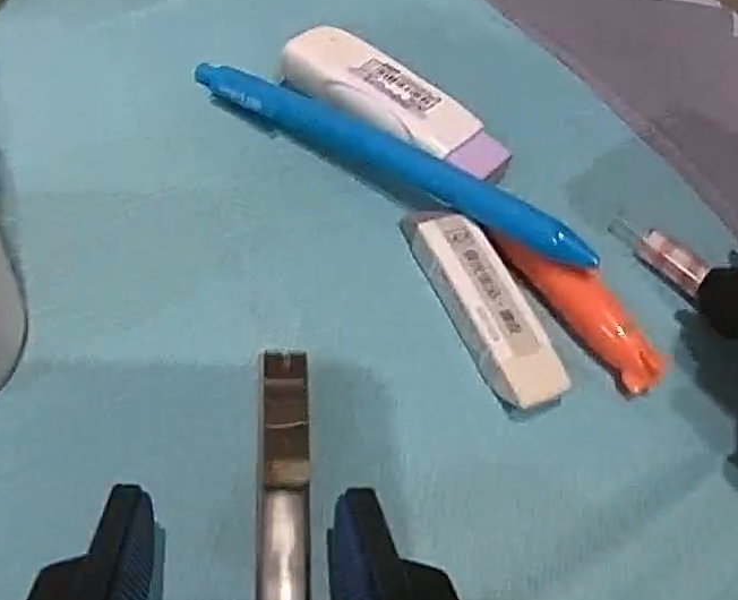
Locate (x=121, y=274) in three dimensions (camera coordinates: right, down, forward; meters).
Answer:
(-0.063, -0.007, 0.171)

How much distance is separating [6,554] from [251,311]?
82 millimetres

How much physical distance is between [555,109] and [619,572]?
0.517 feet

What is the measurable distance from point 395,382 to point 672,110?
0.554ft

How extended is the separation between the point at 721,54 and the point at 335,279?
9.13 inches

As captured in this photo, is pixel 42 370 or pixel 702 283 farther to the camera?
pixel 702 283

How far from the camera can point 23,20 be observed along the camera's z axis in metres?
0.241

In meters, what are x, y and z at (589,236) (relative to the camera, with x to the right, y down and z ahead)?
(0.065, -0.019, 0.198)

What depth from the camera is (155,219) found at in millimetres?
183

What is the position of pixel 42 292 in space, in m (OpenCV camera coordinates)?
(-0.084, -0.002, 0.165)

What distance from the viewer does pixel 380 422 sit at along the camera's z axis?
15.4 cm

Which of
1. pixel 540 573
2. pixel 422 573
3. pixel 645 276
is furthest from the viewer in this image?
pixel 645 276

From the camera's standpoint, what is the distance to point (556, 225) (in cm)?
16.7

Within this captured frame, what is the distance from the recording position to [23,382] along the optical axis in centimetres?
14.9

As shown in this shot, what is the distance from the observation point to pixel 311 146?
20.6 centimetres

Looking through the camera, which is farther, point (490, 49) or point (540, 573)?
point (490, 49)

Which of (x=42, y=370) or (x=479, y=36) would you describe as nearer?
(x=42, y=370)

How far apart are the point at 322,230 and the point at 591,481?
95 mm

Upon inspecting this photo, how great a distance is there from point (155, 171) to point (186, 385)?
73mm

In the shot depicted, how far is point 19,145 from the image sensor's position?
196 mm

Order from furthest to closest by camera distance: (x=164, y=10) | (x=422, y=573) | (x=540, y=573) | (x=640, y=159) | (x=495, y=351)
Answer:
(x=164, y=10) > (x=640, y=159) > (x=495, y=351) > (x=540, y=573) > (x=422, y=573)

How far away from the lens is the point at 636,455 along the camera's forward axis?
0.155 metres

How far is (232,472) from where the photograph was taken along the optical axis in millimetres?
143
